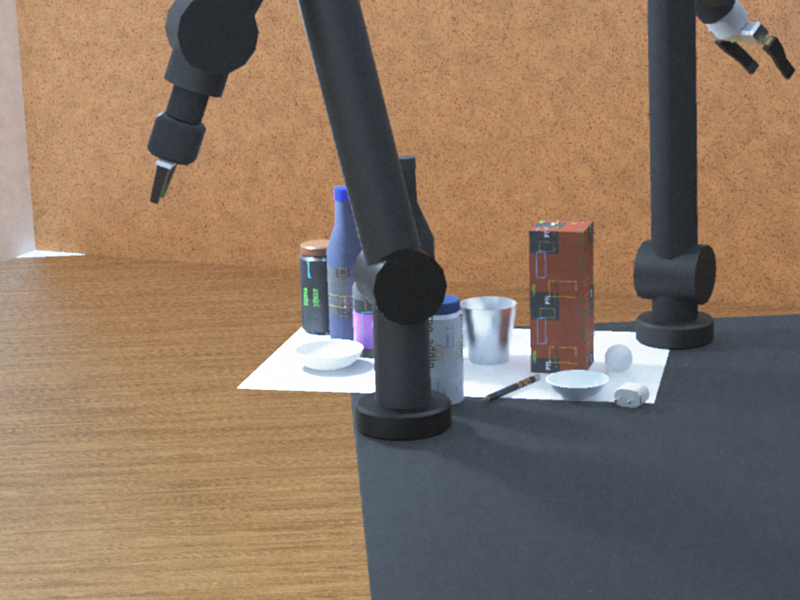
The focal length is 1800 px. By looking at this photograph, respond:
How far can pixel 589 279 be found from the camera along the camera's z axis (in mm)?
2500

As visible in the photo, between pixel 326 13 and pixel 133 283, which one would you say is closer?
pixel 326 13

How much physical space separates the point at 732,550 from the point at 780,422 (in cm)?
44.2

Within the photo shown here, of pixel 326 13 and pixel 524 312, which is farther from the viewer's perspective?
pixel 524 312

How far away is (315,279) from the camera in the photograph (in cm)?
272.1

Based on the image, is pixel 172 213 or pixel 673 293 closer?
pixel 673 293

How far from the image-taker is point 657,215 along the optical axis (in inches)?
101.99

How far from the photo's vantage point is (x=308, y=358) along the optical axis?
2533 millimetres

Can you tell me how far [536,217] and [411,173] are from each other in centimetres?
379.6

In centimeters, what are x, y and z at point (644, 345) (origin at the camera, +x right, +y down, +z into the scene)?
(35.8, 6.7, 263.5)

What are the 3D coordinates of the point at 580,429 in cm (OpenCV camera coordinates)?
(22.7, 16.3, 226.4)

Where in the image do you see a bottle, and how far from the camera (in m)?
(342, 267), 2.669 m

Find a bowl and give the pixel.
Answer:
[327,353]

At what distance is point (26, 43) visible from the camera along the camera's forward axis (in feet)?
22.882

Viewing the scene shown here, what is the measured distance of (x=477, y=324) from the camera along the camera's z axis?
253.8cm

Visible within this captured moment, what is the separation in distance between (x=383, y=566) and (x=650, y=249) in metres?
0.930

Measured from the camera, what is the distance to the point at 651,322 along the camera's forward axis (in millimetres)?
2626

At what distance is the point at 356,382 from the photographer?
8.184 ft

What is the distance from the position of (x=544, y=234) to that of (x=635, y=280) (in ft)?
0.738
